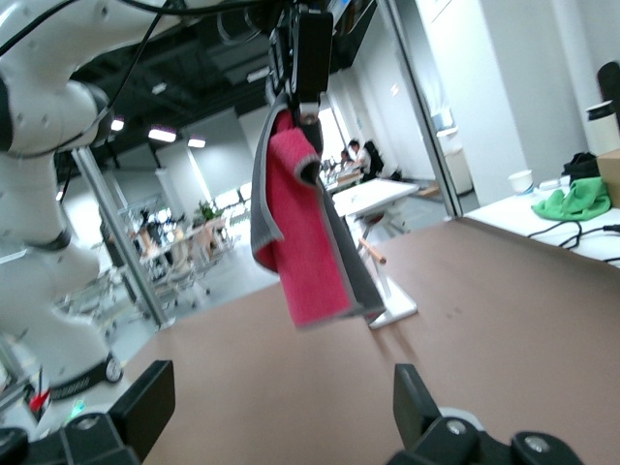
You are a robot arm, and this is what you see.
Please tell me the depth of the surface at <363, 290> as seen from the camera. 330 mm
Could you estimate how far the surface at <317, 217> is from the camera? 348 mm
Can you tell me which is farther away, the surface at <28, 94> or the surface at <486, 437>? the surface at <28, 94>
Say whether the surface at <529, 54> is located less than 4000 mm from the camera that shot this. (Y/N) Y
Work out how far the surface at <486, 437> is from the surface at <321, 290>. 228 mm
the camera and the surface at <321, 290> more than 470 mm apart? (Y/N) N
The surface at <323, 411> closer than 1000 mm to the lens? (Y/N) Y
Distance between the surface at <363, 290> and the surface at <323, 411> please 326 mm
